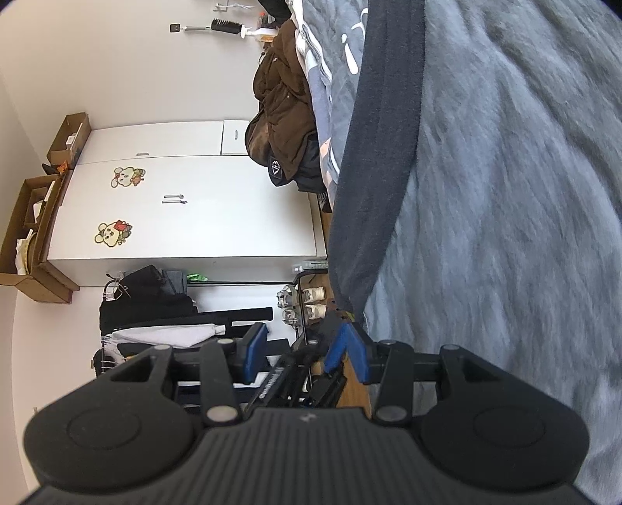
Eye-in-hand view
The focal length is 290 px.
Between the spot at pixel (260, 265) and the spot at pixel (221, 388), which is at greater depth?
the spot at pixel (260, 265)
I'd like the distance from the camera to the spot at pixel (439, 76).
0.5 feet
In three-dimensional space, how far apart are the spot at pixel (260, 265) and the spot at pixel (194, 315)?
1.7 feet
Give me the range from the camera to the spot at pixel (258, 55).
4.9 feet
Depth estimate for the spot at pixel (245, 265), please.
5.6 feet
